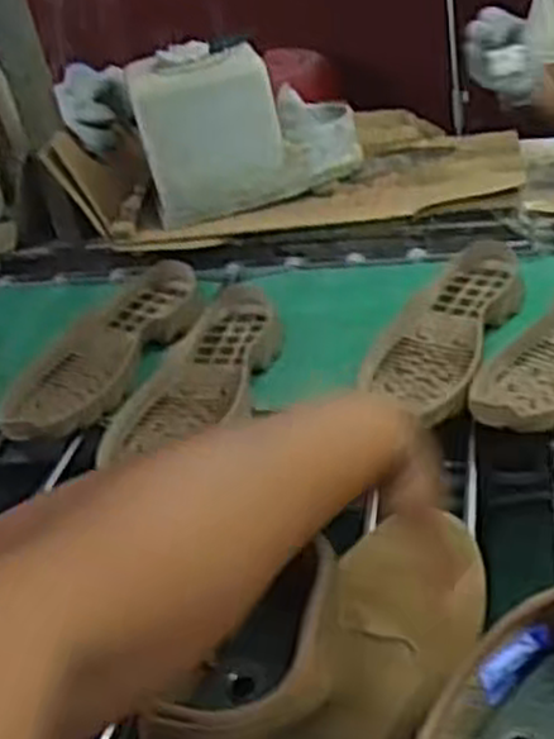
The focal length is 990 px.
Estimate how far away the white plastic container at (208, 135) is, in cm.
114.3
